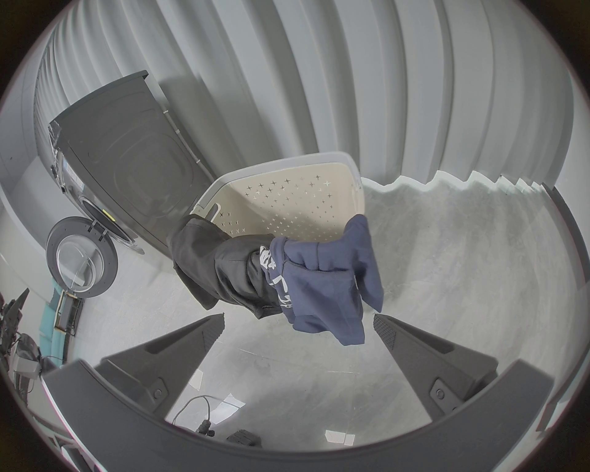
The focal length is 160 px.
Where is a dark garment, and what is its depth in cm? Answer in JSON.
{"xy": [320, 281], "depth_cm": 19.8}
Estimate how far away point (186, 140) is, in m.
0.53
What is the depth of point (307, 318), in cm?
29.2
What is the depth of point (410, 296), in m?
0.40
